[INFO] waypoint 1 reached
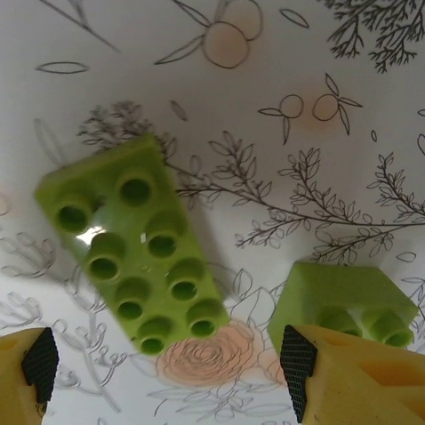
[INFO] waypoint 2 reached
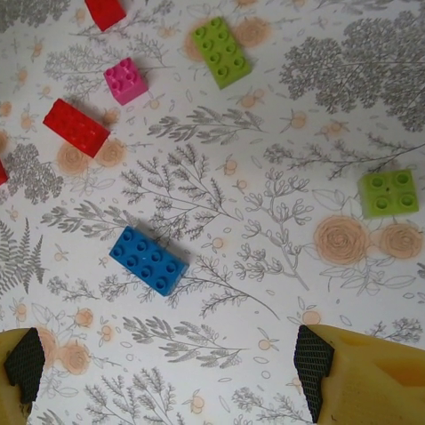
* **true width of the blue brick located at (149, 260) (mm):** 32
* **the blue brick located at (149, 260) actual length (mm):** 65
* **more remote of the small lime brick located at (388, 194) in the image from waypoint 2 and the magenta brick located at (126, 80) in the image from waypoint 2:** magenta brick
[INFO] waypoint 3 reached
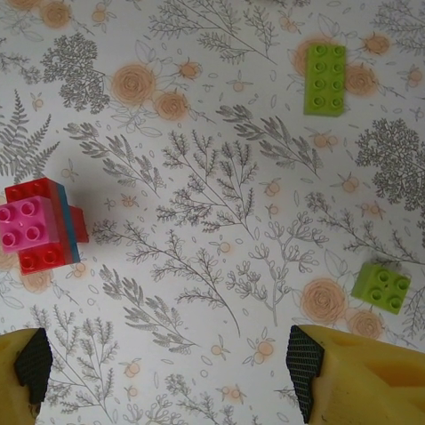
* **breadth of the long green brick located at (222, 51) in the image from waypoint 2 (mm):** 34
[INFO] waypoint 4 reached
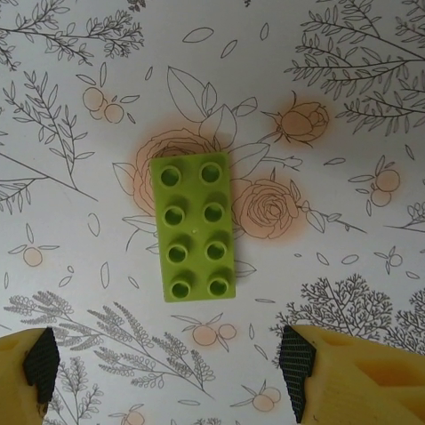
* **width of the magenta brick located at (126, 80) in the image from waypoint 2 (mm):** 32
